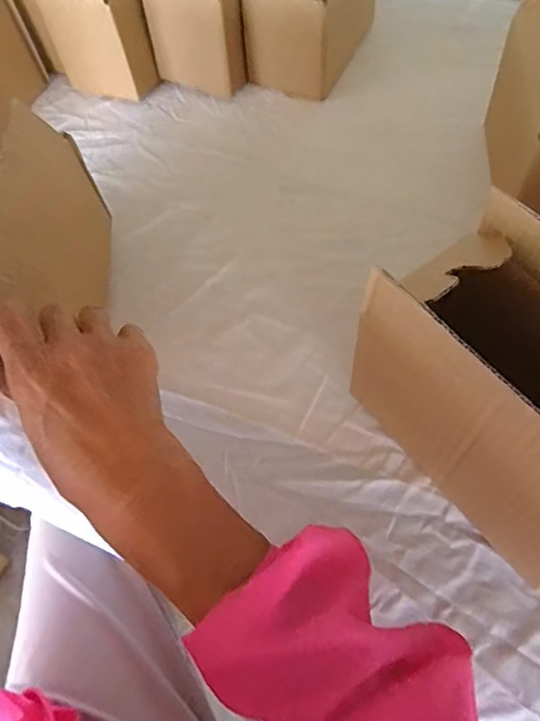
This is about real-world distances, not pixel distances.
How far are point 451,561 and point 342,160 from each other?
1.254ft

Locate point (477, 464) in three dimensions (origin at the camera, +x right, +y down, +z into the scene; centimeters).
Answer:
(11.4, 5.7, 31.6)

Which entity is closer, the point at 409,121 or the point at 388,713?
the point at 388,713

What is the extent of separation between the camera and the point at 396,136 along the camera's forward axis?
1.896 feet

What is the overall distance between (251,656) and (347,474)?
0.599 ft

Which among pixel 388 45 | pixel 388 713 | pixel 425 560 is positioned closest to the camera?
pixel 388 713

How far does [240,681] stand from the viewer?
242 millimetres

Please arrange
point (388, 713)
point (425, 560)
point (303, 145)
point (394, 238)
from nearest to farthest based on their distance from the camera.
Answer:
1. point (388, 713)
2. point (425, 560)
3. point (394, 238)
4. point (303, 145)

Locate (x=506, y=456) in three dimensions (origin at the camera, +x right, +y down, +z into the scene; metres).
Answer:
(0.116, 0.046, 0.281)

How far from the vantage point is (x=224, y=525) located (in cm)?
26.0

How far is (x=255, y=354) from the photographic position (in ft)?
1.499

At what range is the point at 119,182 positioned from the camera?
22.24 inches

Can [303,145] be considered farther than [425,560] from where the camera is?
Yes

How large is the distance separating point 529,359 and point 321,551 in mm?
173

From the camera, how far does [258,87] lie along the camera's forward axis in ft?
2.043

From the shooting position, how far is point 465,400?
28.3cm

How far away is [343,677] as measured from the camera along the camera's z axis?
0.232 m

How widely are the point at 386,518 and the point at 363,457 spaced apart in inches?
1.71

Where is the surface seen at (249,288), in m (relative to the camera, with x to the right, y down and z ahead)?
(-0.018, -0.063, 0.489)

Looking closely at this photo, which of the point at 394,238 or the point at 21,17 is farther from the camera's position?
the point at 21,17

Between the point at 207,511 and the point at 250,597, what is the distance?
4.1 cm

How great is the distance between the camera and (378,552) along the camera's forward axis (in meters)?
0.382

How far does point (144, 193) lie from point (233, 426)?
0.885 ft
